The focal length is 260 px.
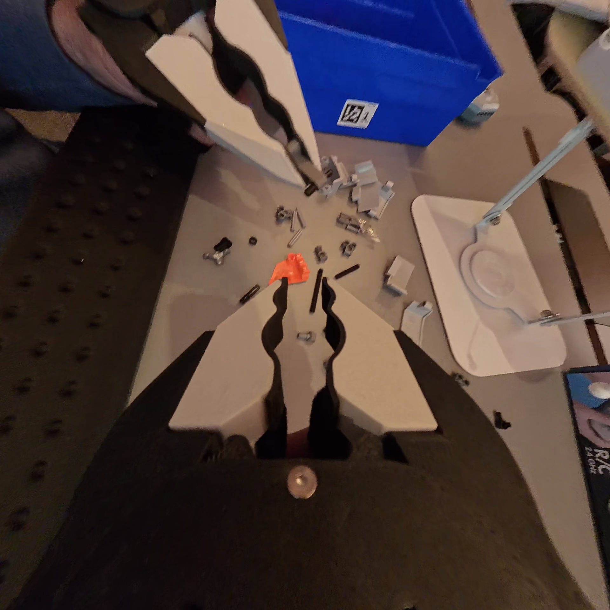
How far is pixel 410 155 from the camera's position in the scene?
35.5 cm

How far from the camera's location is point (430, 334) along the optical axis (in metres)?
0.27

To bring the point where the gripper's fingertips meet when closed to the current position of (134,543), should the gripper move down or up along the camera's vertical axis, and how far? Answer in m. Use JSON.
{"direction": "down", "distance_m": 0.054}

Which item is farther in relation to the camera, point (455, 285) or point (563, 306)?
point (563, 306)

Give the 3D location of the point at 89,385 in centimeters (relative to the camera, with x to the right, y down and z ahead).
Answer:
(-13.5, 5.1, 16.0)

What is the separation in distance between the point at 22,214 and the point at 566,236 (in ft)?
2.14

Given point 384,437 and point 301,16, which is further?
point 301,16

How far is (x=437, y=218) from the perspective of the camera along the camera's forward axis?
0.32 m

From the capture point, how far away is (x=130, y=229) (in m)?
0.20

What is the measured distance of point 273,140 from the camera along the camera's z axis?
148 millimetres

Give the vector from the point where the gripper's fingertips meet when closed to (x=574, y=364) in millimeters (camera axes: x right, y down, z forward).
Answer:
(324, 87, 156)

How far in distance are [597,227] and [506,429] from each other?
0.42 metres

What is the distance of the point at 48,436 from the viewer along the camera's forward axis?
0.483ft

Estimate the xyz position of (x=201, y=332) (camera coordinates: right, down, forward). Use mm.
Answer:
(-84, 23, 208)

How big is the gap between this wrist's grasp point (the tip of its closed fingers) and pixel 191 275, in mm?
120

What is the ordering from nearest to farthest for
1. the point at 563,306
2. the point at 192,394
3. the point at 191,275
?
the point at 192,394 < the point at 191,275 < the point at 563,306

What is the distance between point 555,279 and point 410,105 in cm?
29.9

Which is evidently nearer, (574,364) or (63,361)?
(63,361)

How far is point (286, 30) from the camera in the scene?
0.21m

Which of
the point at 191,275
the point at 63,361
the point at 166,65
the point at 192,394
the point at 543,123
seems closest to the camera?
the point at 192,394

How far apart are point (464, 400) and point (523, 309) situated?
0.32 m

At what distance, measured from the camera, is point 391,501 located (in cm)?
4.7

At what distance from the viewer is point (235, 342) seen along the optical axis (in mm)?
88

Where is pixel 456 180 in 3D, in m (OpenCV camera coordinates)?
(0.216, -0.177, 0.365)

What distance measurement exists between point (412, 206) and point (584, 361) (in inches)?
11.13

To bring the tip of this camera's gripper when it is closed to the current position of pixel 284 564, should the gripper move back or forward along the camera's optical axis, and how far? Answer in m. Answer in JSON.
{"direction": "back", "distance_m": 0.113}

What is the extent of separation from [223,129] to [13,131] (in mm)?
217
